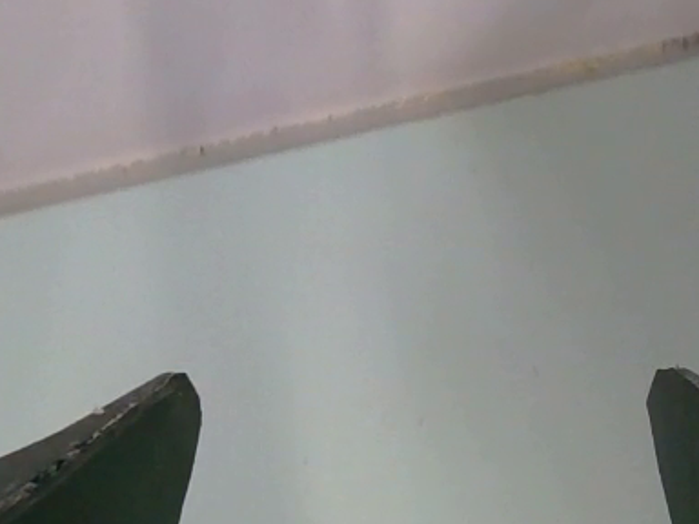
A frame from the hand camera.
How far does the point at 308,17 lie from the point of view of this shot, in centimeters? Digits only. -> 51.7
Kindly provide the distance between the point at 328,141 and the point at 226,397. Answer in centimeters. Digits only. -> 20.3
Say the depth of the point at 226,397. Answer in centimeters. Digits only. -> 48.9
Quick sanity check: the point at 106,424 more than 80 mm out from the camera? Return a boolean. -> True
